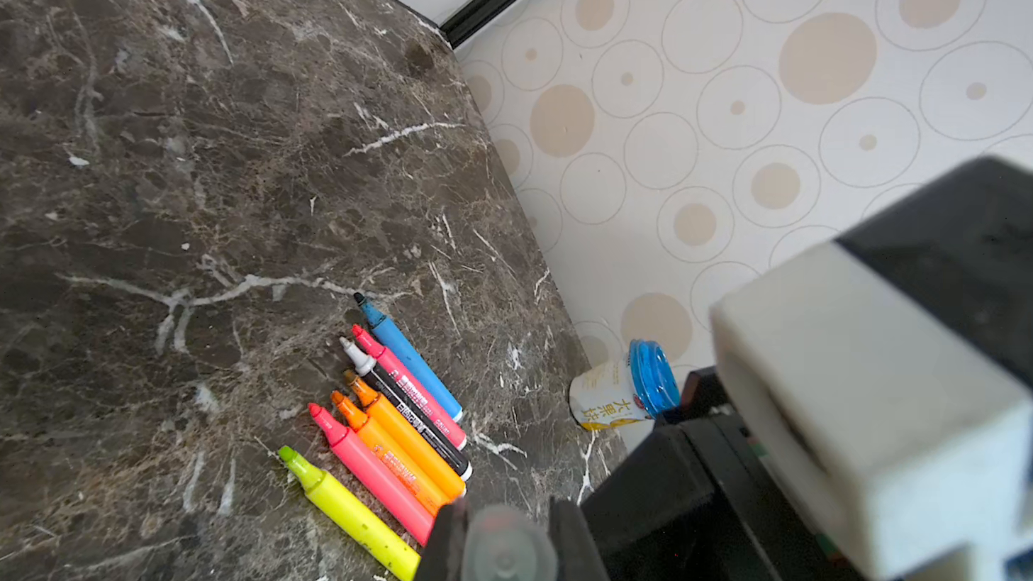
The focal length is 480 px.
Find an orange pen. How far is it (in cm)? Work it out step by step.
Pixel: (383, 413)
Edge pixels: (345, 373), (461, 495)
Size in the image = √((461 - 345)² + (495 - 373)²) = 168 px
Real size ≈ 11.8 cm
Depth = focal length × real size / size in the image = 480 × 11.8 / 168 = 33.7 cm
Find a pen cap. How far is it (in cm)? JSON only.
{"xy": [511, 555], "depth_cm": 7.5}
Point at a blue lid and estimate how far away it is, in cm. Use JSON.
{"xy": [653, 377], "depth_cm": 54.2}
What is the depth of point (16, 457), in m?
0.17
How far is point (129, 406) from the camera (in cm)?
20.4
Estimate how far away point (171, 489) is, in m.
0.20
